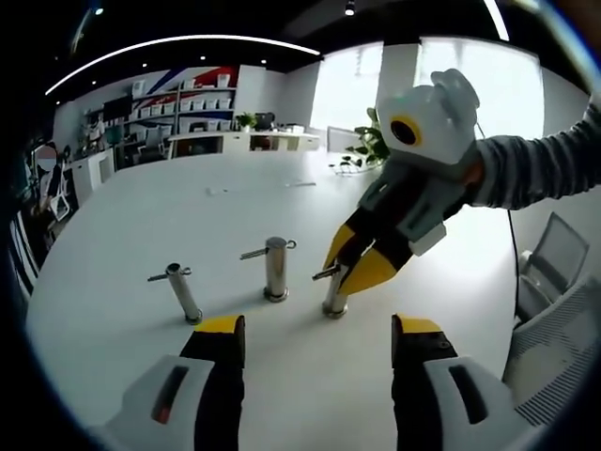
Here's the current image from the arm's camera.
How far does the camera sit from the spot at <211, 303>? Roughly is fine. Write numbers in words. One hundred seventy-three millimetres.
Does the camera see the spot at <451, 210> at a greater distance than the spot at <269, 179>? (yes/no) No.
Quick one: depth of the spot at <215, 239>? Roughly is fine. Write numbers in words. Two hundred sixty-seven millimetres.
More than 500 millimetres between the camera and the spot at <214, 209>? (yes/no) No.
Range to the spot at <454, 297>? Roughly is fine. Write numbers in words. Two hundred eighteen millimetres.
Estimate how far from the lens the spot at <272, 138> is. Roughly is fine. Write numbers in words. Three thousand six hundred fifty millimetres.
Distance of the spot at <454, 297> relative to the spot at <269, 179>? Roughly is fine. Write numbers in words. Five hundred eighteen millimetres.
